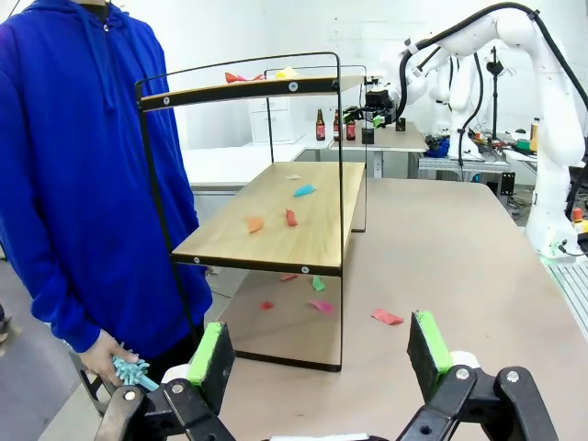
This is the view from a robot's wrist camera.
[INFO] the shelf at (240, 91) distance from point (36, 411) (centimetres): 166.4
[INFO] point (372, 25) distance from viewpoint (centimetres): 286.7
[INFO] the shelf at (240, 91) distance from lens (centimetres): 27.4
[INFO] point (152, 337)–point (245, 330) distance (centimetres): 27.5
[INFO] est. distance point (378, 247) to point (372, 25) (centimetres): 306.0
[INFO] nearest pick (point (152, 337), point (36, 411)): point (152, 337)
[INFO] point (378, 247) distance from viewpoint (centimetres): 67.8
